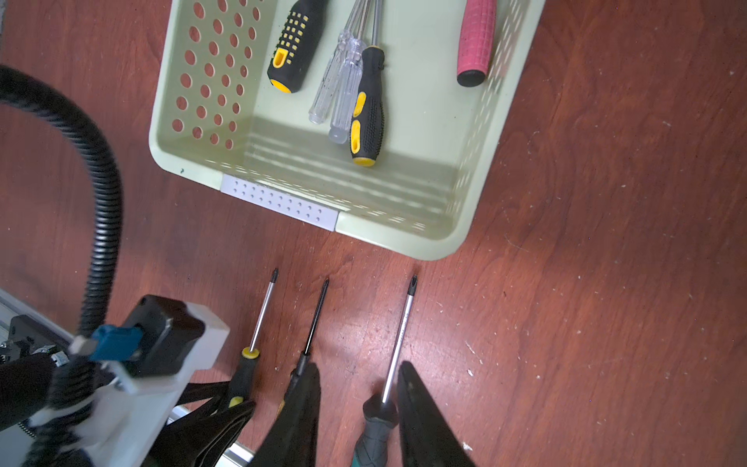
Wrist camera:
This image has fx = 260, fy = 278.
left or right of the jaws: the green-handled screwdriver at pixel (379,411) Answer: right
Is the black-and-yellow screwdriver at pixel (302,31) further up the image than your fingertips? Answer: yes
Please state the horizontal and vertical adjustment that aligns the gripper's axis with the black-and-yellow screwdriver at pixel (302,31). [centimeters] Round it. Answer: left by 5 centimeters, then up by 13 centimeters
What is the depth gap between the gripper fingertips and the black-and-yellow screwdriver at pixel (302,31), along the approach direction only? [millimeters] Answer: 190 millimeters
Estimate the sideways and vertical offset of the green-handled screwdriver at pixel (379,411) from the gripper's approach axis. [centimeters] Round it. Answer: right by 1 centimeter, then down by 12 centimeters
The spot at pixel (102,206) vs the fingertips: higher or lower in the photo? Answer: higher
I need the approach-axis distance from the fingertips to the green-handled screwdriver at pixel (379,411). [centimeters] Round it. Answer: 6 centimeters
